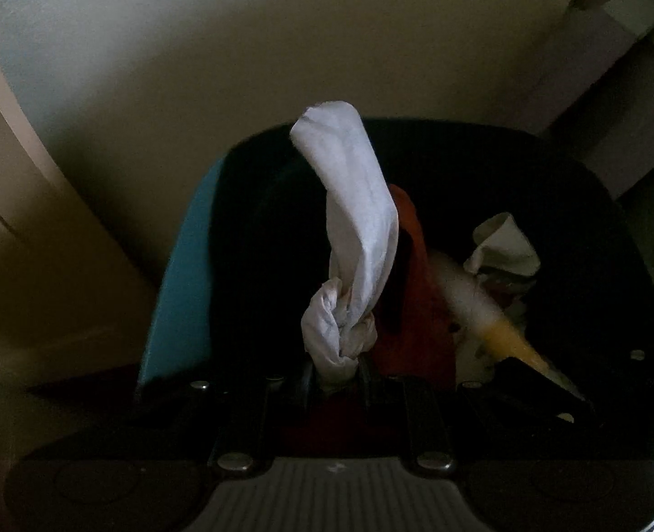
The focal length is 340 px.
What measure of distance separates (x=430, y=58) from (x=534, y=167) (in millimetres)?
238

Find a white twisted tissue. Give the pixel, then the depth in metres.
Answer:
(357, 245), 0.128 metres

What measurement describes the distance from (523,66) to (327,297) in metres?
0.285

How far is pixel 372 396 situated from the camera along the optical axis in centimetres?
9.7

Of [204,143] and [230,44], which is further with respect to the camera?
[204,143]

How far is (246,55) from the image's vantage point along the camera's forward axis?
31.9cm

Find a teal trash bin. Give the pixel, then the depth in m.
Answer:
[180, 268], 0.130 m

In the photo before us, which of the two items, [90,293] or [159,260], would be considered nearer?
[90,293]

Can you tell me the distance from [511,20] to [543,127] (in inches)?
6.26

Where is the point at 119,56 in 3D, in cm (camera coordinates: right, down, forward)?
(-24.4, -24.7, 28.5)

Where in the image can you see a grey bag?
(625, 91)

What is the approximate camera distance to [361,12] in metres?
0.282

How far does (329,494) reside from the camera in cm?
5.1

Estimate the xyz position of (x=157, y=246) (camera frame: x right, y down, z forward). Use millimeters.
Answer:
(-321, -38, 587)

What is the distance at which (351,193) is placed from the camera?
0.421 ft

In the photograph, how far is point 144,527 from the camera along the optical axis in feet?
0.124

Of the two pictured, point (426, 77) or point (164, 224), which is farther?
point (164, 224)

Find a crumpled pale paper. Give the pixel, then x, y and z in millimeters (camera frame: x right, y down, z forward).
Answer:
[505, 245], at (108, -13, 186)

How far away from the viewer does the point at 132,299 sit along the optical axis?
1.884ft

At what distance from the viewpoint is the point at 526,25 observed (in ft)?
0.874

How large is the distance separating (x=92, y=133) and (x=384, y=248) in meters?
0.456
